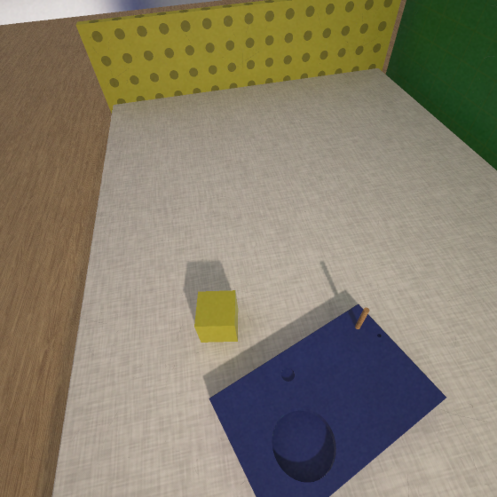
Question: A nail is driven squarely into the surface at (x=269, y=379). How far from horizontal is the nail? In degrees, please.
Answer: 90

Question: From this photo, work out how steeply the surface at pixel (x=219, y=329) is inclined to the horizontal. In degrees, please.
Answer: 88

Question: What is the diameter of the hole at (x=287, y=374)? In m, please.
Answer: 0.013

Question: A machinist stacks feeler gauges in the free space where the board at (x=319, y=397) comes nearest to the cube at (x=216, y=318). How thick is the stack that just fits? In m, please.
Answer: 0.040

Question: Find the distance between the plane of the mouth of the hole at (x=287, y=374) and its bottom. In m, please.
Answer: 0.003

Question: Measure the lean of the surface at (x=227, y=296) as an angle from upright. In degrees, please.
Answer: 90

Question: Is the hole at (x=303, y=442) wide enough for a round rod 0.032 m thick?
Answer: yes

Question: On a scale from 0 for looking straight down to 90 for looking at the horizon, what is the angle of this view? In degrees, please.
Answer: 39

